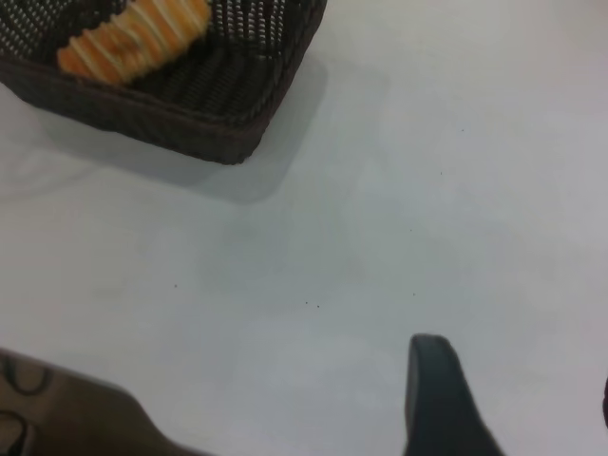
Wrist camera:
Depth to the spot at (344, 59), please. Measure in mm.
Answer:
606
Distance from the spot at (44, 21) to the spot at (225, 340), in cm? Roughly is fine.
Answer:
36
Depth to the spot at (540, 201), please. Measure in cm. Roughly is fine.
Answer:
52
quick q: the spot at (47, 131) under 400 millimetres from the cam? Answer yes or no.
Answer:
No
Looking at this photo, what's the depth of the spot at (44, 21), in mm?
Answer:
554
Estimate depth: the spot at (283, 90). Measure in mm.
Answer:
467
